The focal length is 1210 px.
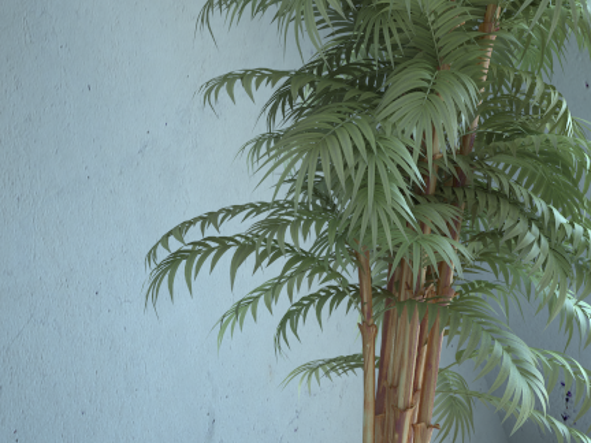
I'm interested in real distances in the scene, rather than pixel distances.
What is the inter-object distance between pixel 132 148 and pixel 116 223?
198mm

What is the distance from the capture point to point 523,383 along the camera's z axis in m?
2.04

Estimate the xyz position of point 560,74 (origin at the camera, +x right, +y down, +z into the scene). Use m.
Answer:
(0.68, -0.38, 3.22)

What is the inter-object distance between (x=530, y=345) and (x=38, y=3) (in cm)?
190

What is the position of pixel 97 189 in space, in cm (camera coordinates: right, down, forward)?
(-50, -8, 303)

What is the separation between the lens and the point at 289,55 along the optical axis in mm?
3445

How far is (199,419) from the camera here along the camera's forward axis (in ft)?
10.8

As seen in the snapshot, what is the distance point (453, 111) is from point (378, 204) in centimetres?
22

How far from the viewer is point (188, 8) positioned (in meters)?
3.19

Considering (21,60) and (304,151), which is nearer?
(304,151)

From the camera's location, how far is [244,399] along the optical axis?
3413 millimetres

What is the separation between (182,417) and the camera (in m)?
3.27

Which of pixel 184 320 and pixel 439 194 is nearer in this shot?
pixel 439 194

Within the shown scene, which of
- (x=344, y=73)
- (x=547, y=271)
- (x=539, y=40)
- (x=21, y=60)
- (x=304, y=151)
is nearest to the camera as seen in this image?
(x=304, y=151)

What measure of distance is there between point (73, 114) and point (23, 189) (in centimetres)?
23

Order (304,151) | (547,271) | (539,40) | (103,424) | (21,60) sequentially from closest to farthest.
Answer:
(304,151)
(547,271)
(539,40)
(21,60)
(103,424)

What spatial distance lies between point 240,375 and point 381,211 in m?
1.62

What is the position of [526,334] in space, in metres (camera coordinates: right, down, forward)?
(0.71, 0.35, 3.86)

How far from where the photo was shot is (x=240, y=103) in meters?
3.33

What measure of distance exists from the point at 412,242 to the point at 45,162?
1.15m

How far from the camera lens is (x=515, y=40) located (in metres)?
2.27

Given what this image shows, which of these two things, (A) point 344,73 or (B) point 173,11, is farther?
(B) point 173,11

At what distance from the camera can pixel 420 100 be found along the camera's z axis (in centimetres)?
198
